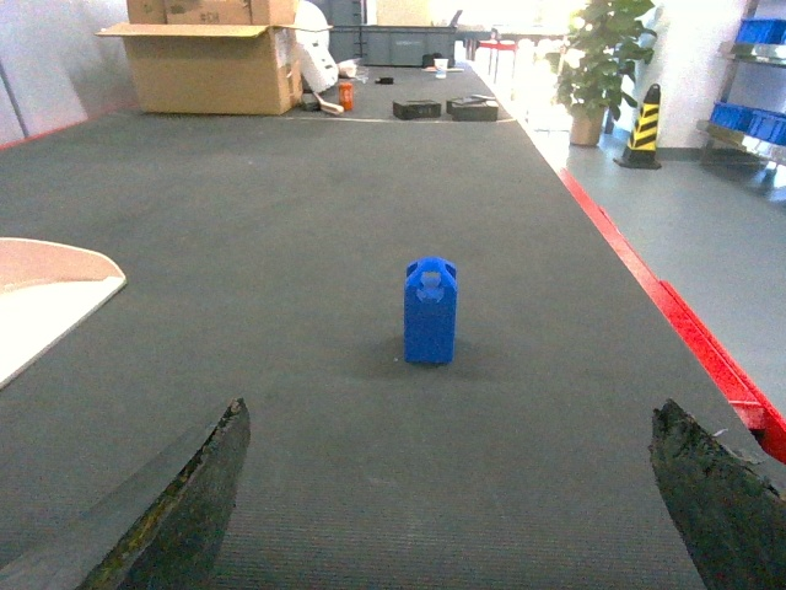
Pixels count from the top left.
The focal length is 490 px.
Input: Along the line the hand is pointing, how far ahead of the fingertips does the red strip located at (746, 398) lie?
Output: Around 25.5 cm to go.
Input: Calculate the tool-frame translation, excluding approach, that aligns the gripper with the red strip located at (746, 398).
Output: The gripper should go 28.9 cm to the right and 21.7 cm down.
